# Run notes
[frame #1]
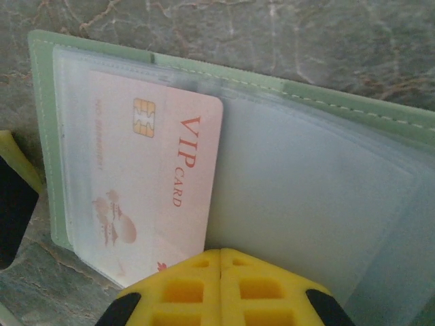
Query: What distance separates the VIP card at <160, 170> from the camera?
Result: approximately 9.8 centimetres
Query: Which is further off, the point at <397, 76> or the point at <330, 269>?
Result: the point at <330, 269>
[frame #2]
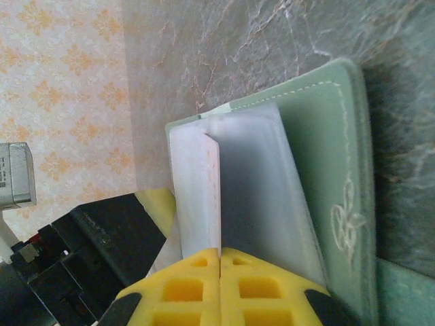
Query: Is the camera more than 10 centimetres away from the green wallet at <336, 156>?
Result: nope
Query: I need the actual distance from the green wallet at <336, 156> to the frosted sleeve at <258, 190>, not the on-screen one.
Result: approximately 3.5 centimetres
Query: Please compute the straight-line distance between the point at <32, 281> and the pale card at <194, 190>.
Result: approximately 10.3 centimetres
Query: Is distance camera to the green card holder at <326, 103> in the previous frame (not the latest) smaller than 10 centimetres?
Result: yep
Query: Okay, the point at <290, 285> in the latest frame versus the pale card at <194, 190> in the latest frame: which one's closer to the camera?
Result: the point at <290, 285> in the latest frame
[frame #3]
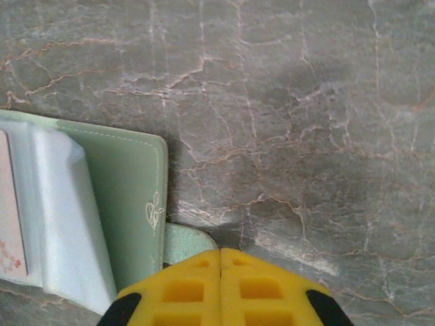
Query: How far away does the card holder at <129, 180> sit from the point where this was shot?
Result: approximately 12.1 centimetres
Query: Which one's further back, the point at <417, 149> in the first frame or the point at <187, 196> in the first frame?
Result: the point at <187, 196> in the first frame
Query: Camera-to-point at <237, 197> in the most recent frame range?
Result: approximately 11.3 centimetres
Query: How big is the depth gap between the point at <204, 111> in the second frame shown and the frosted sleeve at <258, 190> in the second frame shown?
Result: approximately 5.3 centimetres
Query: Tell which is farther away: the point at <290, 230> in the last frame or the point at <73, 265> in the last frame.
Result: the point at <73, 265> in the last frame
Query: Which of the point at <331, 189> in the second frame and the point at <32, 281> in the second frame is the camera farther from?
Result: the point at <32, 281> in the second frame
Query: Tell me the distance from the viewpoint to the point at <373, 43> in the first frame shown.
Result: approximately 6.1 centimetres
